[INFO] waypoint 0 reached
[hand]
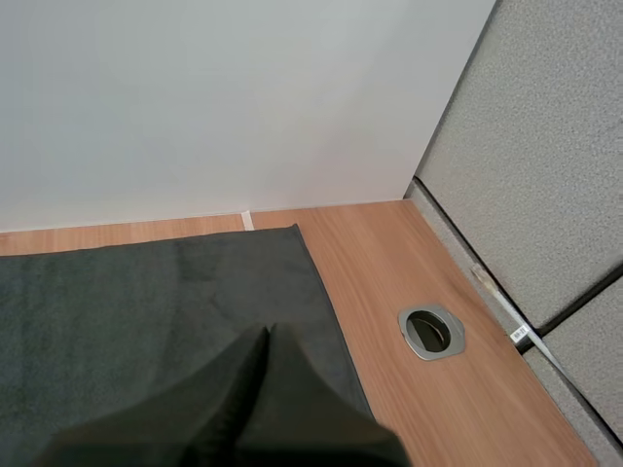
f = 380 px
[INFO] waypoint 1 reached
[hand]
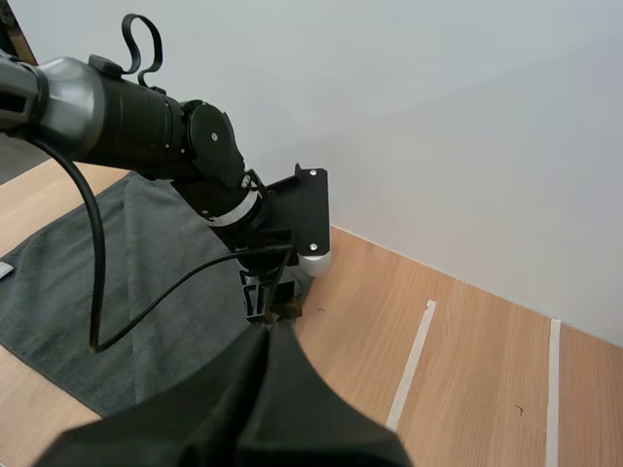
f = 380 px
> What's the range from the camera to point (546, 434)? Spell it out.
four hundred fifteen millimetres
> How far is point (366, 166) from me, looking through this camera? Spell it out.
five hundred millimetres
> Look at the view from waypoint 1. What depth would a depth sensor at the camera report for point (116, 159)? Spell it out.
two hundred fifty-four millimetres
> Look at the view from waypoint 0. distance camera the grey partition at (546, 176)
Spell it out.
four hundred sixty-nine millimetres
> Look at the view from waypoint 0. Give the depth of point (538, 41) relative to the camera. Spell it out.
four hundred fifty-one millimetres
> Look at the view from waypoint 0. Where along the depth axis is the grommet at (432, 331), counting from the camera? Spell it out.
five hundred nine millimetres
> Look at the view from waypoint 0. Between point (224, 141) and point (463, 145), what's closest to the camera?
point (224, 141)
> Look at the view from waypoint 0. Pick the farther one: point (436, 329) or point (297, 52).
point (436, 329)
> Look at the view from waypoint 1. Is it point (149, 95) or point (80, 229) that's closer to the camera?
point (149, 95)
